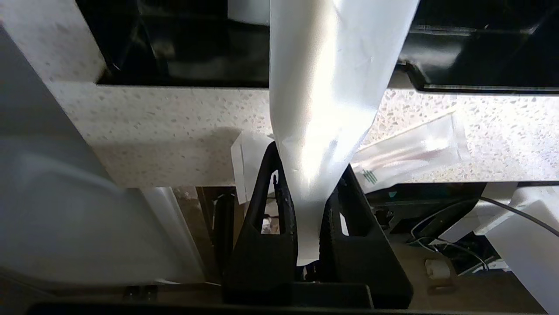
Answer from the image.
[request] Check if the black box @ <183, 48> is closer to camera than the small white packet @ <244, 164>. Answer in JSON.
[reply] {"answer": true}
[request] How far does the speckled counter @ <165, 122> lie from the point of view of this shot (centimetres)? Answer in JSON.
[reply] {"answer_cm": 19.4}
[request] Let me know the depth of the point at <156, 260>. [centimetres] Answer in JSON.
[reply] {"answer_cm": 110.3}
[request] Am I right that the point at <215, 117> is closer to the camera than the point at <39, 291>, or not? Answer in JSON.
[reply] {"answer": true}
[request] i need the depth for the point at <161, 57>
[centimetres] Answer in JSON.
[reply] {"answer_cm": 11.3}
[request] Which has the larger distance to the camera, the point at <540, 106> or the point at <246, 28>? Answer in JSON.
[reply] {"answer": "point at <540, 106>"}
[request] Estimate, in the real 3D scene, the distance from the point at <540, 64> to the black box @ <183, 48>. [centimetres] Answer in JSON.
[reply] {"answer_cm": 15.9}
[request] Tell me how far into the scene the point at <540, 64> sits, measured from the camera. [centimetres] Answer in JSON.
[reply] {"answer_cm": 13.0}
